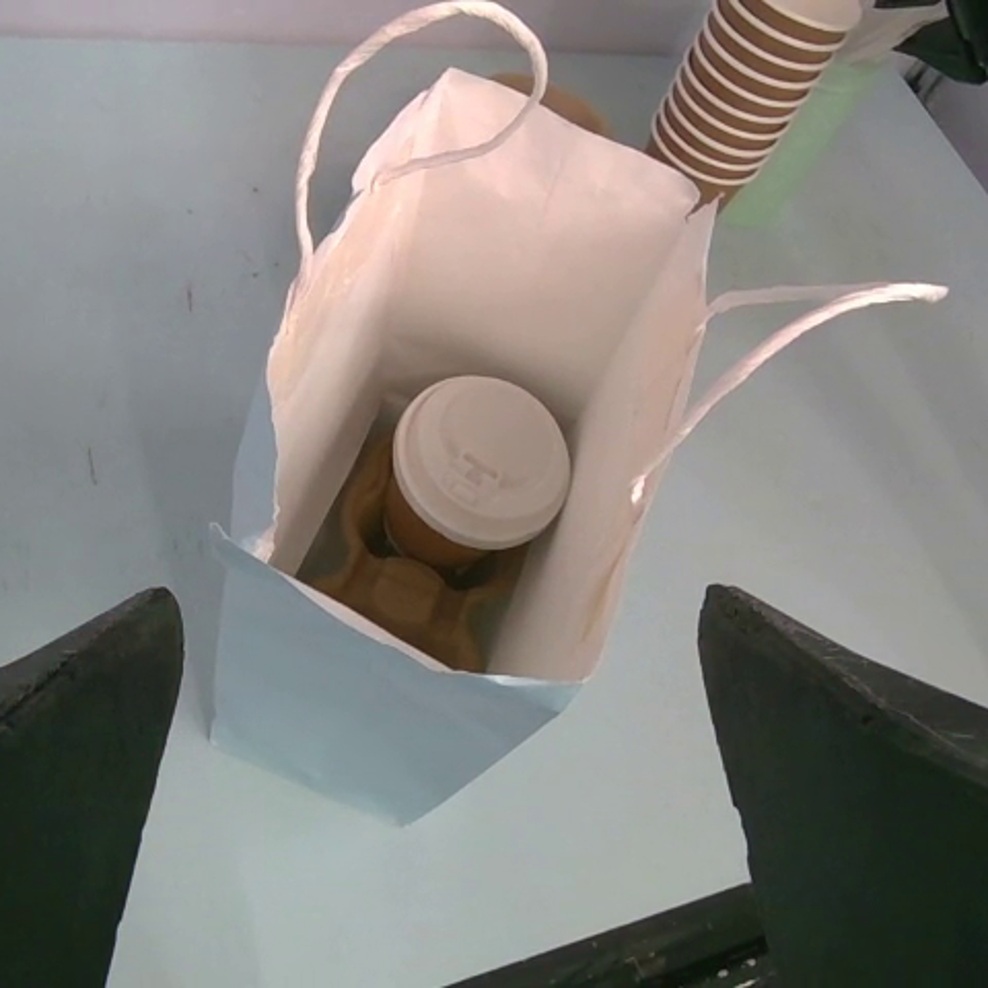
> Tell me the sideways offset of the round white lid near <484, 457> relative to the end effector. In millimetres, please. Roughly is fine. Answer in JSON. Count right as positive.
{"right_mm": 19}
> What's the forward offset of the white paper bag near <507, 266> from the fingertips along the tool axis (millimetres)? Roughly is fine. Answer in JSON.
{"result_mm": 257}
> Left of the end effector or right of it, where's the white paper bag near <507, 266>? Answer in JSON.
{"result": "right"}
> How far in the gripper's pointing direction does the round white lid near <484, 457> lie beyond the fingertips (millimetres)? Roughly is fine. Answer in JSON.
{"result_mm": 205}
